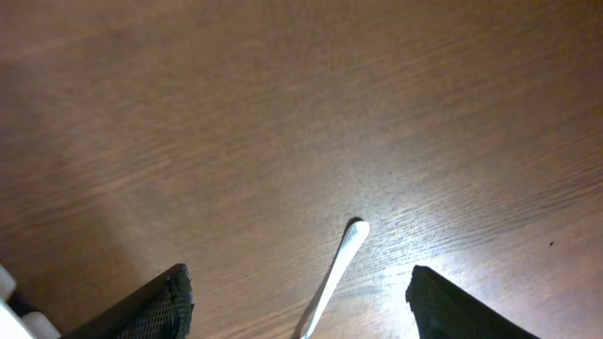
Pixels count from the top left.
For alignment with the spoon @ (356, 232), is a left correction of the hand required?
Nope
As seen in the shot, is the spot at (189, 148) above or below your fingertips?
Above
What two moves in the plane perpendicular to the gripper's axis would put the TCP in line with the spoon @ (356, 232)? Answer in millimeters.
Right: 48 mm and down: 87 mm
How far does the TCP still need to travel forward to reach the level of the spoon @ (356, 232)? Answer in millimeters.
Approx. 144 mm
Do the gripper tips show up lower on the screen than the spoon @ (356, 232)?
Yep
